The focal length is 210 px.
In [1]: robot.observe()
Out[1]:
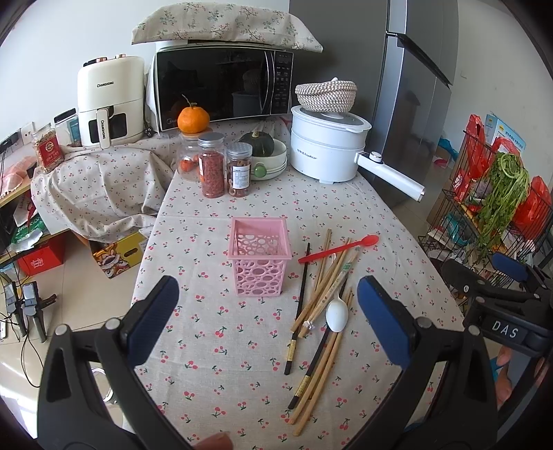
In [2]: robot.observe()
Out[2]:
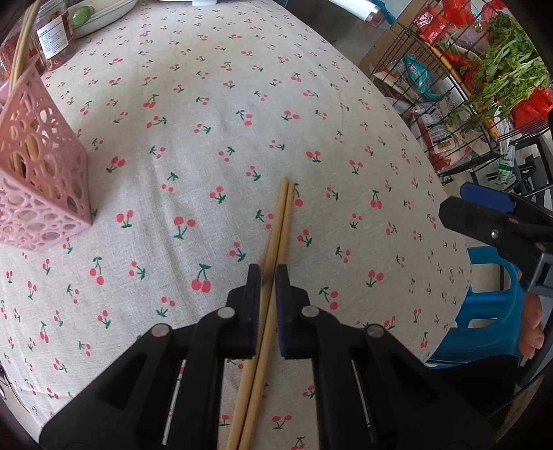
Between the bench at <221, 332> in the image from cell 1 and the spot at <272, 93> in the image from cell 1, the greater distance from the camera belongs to the spot at <272, 93> in the image from cell 1.
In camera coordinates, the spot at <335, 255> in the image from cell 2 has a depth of 14.6 centimeters.
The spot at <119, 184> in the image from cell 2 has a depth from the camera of 12.2 centimeters.
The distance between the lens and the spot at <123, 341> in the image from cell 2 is 9.6 centimeters.
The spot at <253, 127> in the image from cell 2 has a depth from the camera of 16.0 centimeters.
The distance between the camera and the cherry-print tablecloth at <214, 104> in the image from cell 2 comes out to 15.8 centimeters.
